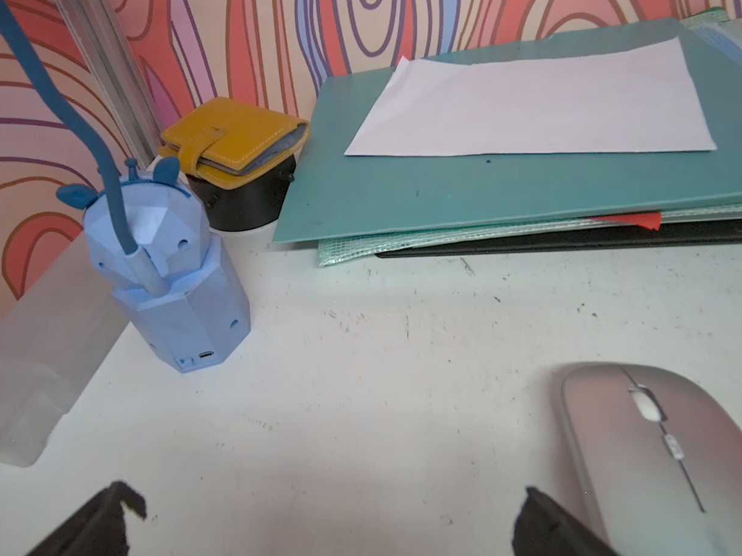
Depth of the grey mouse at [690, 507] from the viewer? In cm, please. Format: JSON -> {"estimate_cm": 13}
